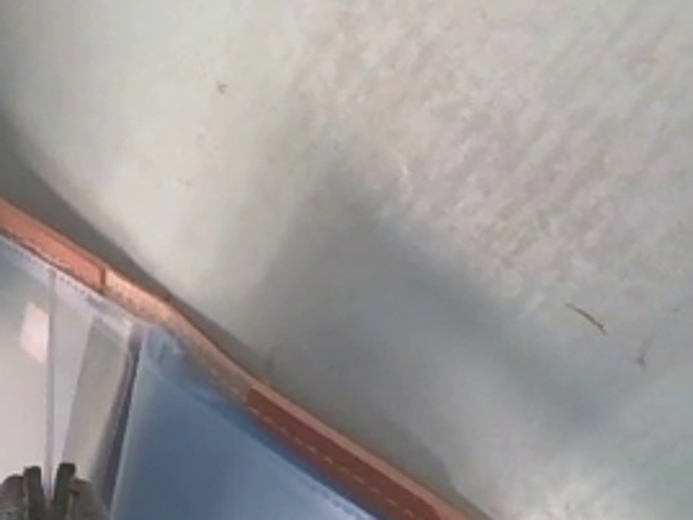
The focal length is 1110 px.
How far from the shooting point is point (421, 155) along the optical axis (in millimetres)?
161

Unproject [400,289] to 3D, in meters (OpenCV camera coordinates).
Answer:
(0.007, 0.004, 0.166)

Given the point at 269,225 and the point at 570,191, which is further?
the point at 269,225

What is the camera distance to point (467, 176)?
0.513ft

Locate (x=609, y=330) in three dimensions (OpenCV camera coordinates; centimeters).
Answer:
(3.1, 0.9, 14.6)

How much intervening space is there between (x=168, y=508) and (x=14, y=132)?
0.290 ft

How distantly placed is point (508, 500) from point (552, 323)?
2.6cm

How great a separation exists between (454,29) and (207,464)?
3.03 inches

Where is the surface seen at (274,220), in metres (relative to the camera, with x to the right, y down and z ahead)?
(-0.012, -0.006, 0.181)

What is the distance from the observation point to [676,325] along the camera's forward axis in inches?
5.56

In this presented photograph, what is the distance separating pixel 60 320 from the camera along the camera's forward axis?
212 mm

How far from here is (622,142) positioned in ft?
0.466

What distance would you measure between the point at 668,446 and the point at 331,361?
0.053 meters

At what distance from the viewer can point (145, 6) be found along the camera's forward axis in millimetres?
193

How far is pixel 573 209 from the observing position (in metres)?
0.147

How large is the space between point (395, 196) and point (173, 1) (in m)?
0.055

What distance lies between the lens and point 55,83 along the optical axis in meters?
0.215

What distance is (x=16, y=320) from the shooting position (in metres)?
0.220
